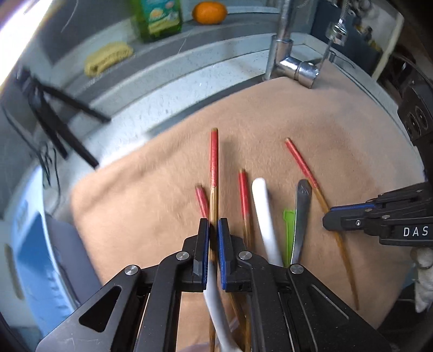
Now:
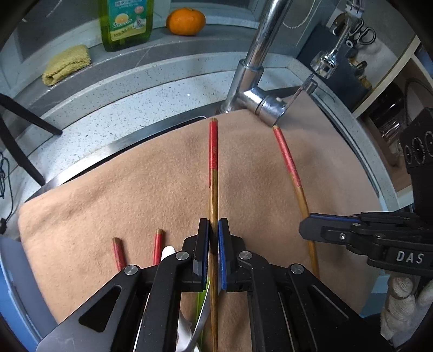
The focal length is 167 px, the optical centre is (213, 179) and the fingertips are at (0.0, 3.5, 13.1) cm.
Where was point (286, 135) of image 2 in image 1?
[321, 95]
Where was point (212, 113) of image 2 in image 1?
[255, 83]
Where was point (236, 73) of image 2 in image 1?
[271, 47]
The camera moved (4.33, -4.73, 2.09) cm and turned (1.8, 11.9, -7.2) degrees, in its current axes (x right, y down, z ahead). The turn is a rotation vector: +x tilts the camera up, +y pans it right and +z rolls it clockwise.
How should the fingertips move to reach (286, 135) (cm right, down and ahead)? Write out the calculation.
In image 1: (321, 95)
Lens distortion: too large to triangulate
Depth by eye ≈ 21.4 cm
Right of the camera ≈ 10.2 cm
Down from the camera ≈ -6.2 cm
From the fingertips = (right, down, depth) − fingertips = (10.2, -6.2, 21.4) − (0.0, 3.5, 13.1) = (10.2, -9.7, 8.3) cm
Between the fingers? no
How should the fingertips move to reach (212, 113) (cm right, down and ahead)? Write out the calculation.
In image 1: (255, 83)
Lens distortion: too large to triangulate
Depth by eye ≈ 26.1 cm
Right of the camera ≈ -0.2 cm
Down from the camera ≈ -10.9 cm
From the fingertips = (right, down, depth) − fingertips = (-0.2, -10.9, 26.1) − (0.0, 3.5, 13.1) = (-0.2, -14.4, 13.0) cm
Between the fingers? no
